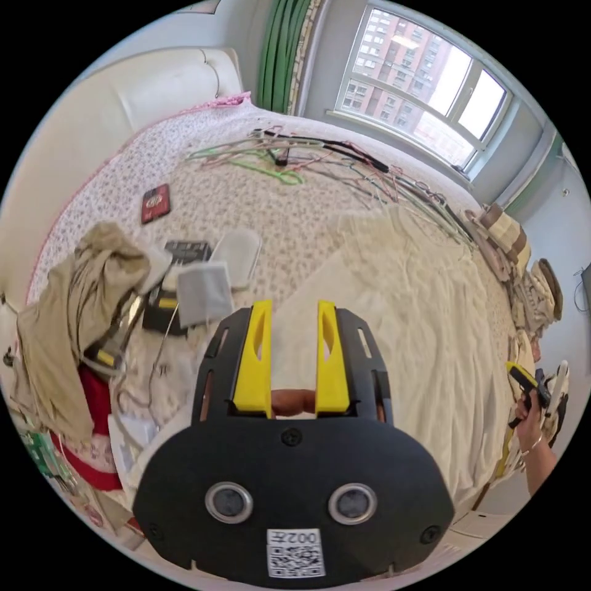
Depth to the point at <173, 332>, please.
Roughly 0.199 meters.

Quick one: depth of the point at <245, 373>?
Roughly 0.071 meters.

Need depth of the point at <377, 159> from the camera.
Roughly 0.567 meters.

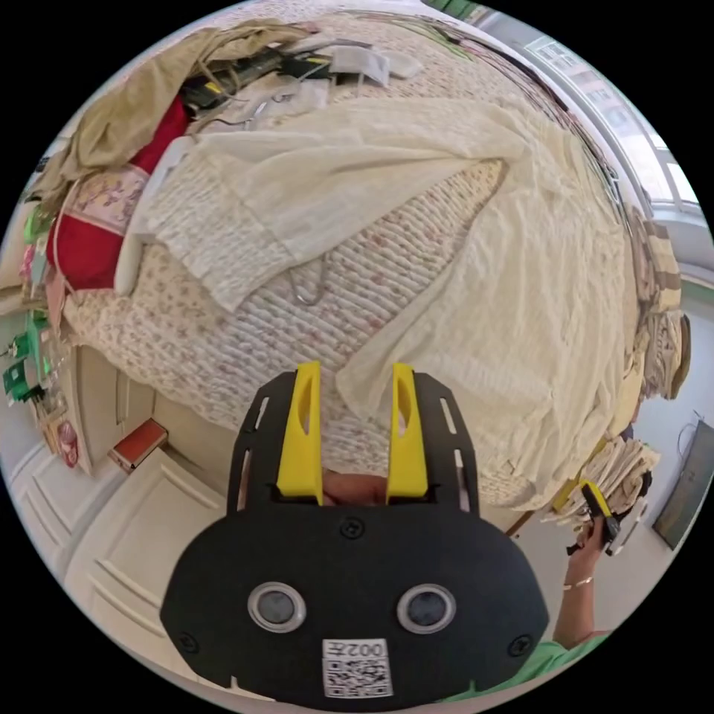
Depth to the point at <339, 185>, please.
Roughly 0.145 meters.

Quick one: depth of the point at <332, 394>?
Roughly 0.193 meters.

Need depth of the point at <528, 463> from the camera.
Roughly 0.287 meters.

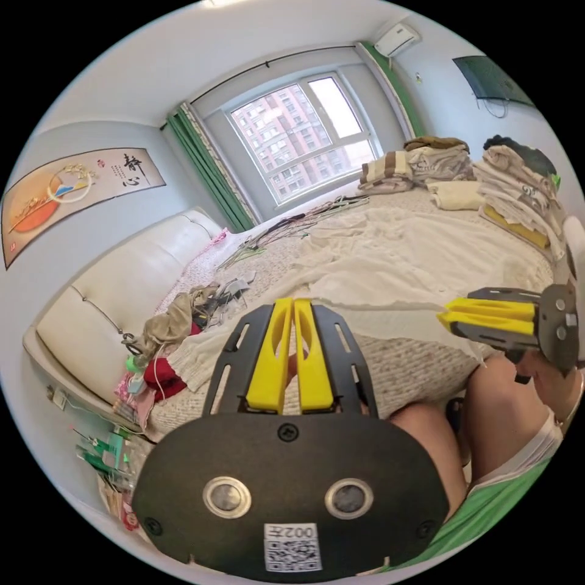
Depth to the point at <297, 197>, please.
Roughly 2.062 meters.

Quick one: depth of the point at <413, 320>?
Roughly 0.258 meters.

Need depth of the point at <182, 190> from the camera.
Roughly 1.517 meters.

